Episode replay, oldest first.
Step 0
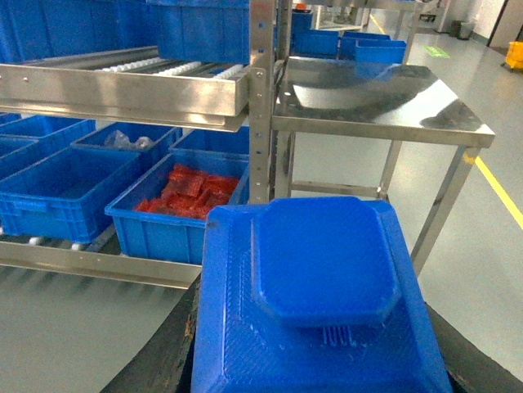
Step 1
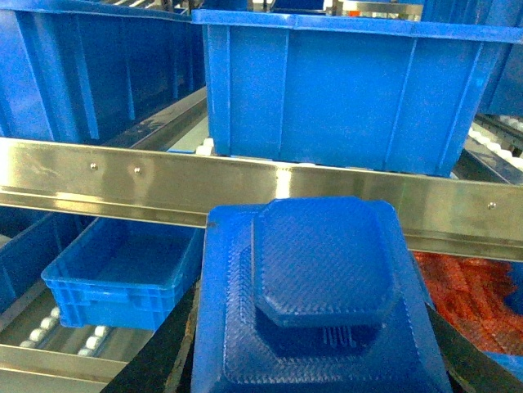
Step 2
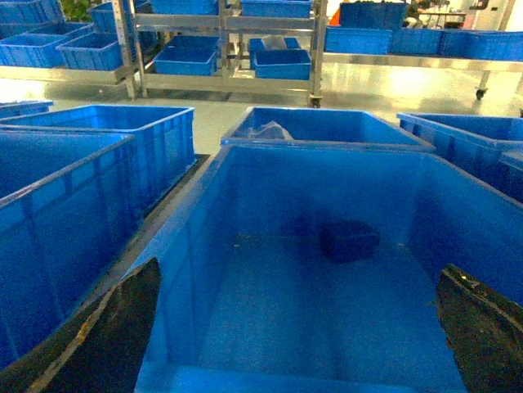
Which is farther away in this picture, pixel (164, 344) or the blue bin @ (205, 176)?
the blue bin @ (205, 176)

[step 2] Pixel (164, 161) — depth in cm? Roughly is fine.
74cm

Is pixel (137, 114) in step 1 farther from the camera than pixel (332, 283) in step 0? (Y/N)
Y

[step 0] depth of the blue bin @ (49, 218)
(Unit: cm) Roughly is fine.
102cm

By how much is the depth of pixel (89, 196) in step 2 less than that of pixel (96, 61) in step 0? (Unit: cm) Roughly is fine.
49cm

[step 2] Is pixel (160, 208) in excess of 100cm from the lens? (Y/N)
N

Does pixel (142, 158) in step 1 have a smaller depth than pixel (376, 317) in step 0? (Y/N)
N

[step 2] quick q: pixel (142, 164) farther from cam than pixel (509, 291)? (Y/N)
Y

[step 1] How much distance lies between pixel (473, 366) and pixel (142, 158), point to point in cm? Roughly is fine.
38cm

